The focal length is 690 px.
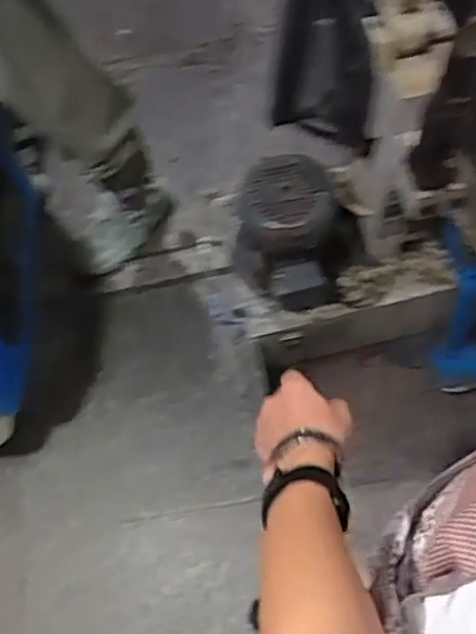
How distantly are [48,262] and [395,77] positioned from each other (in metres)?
0.990

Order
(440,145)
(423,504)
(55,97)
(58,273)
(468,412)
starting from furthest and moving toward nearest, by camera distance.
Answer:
(58,273) > (468,412) > (55,97) > (440,145) > (423,504)

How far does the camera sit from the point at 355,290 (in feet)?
4.133

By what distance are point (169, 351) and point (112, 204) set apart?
13.61 inches

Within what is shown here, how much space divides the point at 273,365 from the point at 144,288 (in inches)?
13.73

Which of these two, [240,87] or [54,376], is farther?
[240,87]

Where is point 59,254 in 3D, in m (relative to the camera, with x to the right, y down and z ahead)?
(-0.421, -0.148, 1.611)

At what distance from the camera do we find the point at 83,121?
1121mm

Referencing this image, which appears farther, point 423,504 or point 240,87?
point 240,87

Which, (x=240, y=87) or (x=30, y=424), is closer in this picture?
(x=30, y=424)

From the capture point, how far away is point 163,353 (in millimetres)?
1525

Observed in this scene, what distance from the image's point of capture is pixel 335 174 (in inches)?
51.64

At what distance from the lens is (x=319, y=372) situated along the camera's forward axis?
1.444 metres

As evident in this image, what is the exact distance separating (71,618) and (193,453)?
0.377 metres

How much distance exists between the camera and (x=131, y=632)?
1324mm

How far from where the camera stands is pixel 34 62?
98.2 cm

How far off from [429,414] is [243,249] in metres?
0.531

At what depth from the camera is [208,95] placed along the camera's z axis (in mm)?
1733

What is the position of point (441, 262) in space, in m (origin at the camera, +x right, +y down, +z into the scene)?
(0.370, -0.100, 1.272)

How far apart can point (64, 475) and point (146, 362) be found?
0.290m

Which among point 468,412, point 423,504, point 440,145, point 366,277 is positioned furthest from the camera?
point 468,412

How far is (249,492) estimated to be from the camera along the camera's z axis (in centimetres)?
140.6

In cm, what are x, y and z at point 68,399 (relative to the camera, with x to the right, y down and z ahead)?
(-36.5, 17.5, 148.3)
